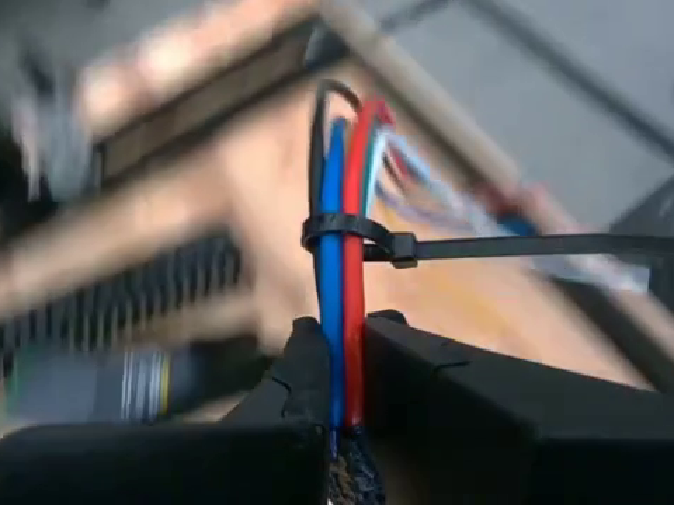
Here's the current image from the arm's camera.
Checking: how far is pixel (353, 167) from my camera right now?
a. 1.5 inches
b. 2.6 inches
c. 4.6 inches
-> c.
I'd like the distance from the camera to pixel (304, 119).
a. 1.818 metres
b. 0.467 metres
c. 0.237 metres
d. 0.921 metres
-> b.
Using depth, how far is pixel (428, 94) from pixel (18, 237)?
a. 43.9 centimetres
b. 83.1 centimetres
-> a.
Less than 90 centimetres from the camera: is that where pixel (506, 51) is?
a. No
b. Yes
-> a.
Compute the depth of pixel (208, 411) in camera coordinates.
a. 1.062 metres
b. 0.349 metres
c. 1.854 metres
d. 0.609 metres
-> b.
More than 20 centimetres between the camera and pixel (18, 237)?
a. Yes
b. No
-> a.
